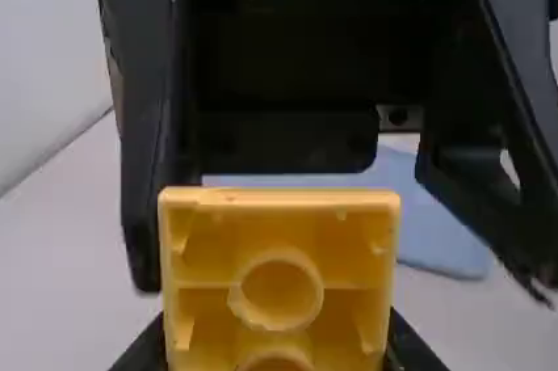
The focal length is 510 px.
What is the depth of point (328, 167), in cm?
15.5
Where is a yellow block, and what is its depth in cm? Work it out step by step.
Position in the image: (279, 275)
Edges: (164, 321), (387, 321)
Apparent size = 387 - 164 = 223 px
Real size ≈ 3.2 cm
Distance from the camera = focal length · real size / apparent size = 510 · 3.2 / 223 = 7.3 cm
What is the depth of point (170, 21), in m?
0.096
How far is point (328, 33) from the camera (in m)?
0.139
